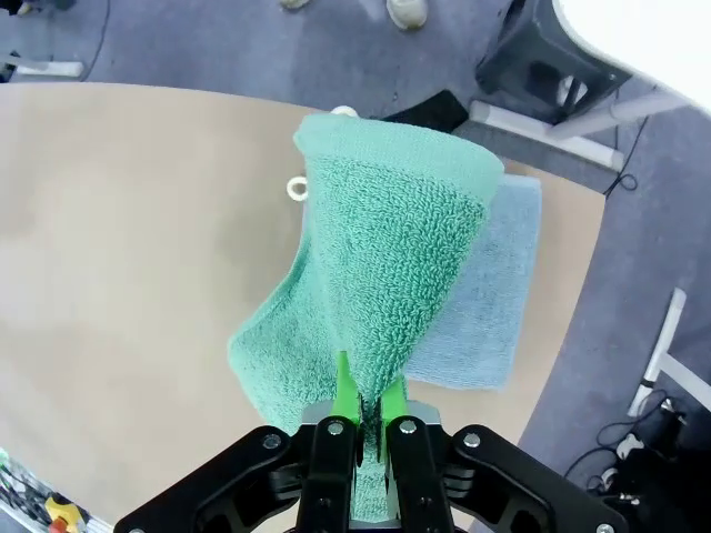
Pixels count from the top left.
Compare the depth of pixel (x=407, y=445) and pixel (x=387, y=13); which is closer to the camera?
Pixel (x=407, y=445)

Which one's nearer, pixel (x=62, y=146) or pixel (x=439, y=49)?
Pixel (x=62, y=146)

What's the distance from my viewpoint to pixel (x=698, y=287)? No need to be exact.
1.10 m

How far is pixel (x=260, y=462) from where the picture was taken? No need to be exact.
0.09 m

